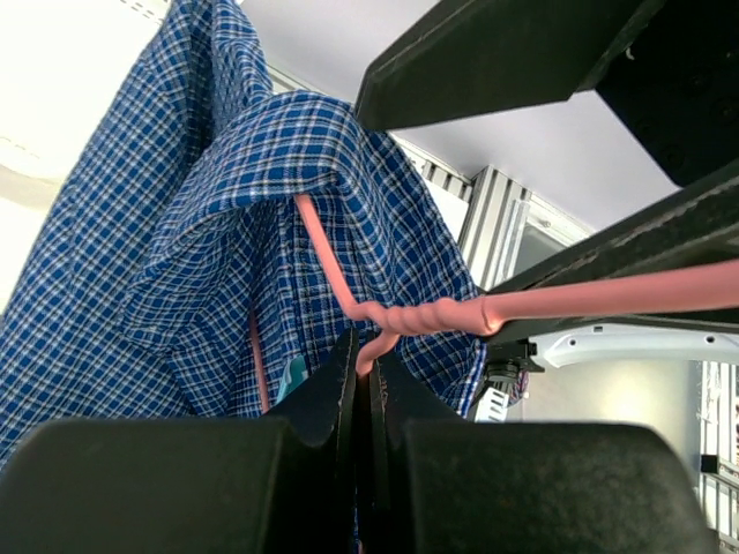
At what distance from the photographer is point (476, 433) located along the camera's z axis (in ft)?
0.128

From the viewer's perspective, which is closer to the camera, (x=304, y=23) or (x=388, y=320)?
(x=388, y=320)

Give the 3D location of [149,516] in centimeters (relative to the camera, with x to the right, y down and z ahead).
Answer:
(-1.5, 1.6, 3.0)

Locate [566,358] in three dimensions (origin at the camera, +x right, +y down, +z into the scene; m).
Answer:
(0.196, 0.078, 0.450)

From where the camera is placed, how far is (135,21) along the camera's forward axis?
22.13 inches

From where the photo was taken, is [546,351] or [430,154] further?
[430,154]

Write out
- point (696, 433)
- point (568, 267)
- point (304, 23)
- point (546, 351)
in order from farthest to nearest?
point (304, 23), point (546, 351), point (568, 267), point (696, 433)

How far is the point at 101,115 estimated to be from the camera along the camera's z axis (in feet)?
1.680

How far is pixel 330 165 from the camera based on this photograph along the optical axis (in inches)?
4.60

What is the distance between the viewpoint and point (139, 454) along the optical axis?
0.107 ft

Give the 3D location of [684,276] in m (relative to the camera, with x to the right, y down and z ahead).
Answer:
(0.043, -0.001, 0.062)

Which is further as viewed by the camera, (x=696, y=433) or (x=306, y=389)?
(x=306, y=389)

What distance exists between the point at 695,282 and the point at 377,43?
24.22 inches

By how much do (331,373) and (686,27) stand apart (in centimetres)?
12.0

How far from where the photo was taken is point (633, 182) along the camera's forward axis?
0.643m

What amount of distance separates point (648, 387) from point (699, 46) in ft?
2.466

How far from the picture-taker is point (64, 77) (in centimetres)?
50.8

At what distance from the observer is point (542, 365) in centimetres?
47.3

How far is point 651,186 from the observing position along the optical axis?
25.12 inches

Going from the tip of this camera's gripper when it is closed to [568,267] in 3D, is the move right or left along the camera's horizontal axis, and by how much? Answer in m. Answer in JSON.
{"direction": "right", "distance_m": 0.042}

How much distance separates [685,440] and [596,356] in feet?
1.484

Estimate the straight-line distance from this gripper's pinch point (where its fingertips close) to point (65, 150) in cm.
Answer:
50.1

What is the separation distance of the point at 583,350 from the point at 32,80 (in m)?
0.653

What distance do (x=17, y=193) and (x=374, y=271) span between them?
50.1 cm

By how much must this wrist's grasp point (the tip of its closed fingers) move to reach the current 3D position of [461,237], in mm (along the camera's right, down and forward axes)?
(136, -85, 520)

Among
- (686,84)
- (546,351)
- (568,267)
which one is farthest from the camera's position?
(546,351)

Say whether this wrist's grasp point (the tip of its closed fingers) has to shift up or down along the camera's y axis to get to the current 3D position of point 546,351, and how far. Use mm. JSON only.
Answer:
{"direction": "down", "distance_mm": 52}
